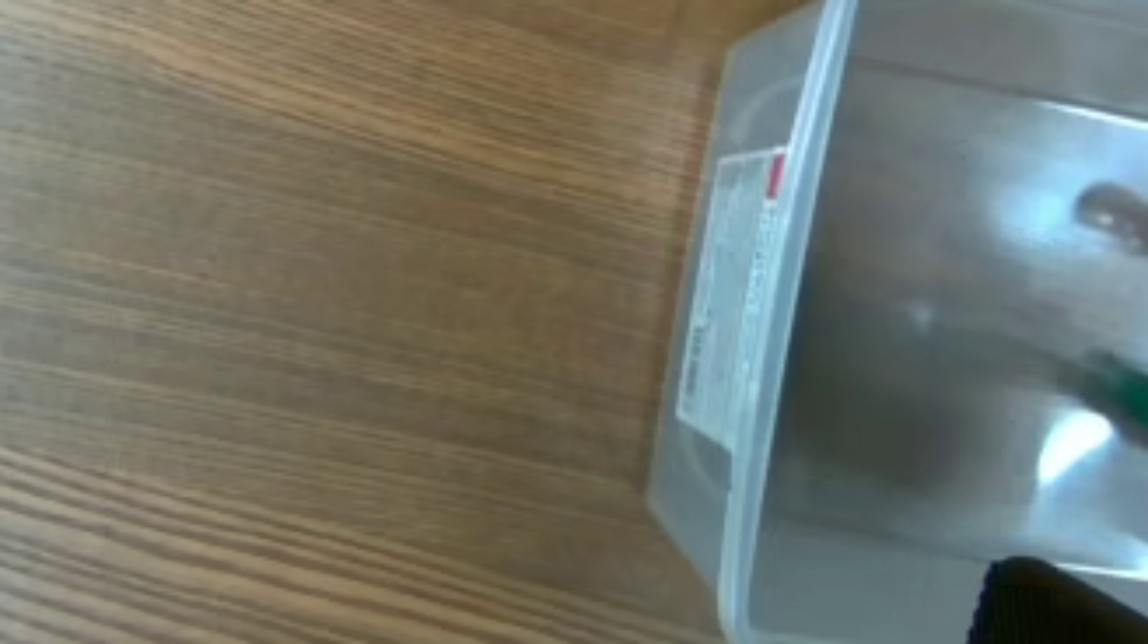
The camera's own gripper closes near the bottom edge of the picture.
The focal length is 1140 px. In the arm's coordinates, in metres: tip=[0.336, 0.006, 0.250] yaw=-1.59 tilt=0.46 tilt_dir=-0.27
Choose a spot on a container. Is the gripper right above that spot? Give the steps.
Container: pixel (995, 106)
Going straight down, the gripper lands at: (339, 312)
Offset right in the image ≈ 0.222 m
Offset up in the image ≈ 0.070 m
Image right, in the arm's axes = (cos(yaw), sin(yaw)) = (cos(-1.59), sin(-1.59)) = (-0.019, -1.000)
Image up, in the arm's axes = (-sin(yaw), cos(yaw)) = (1.000, -0.019)
Move = offset right × image right + offset up × image up = 0.222 × (-0.019, -1.000) + 0.070 × (1.000, -0.019) = (0.066, -0.223) m
New position = tip + move = (0.336, 0.006) + (0.066, -0.223) = (0.402, -0.217) m
Length of the move = √(0.066² + (-0.223)²) = 0.233 m
Lined up (within 0.02 m)? 0.233 ≥ 0.02, so no
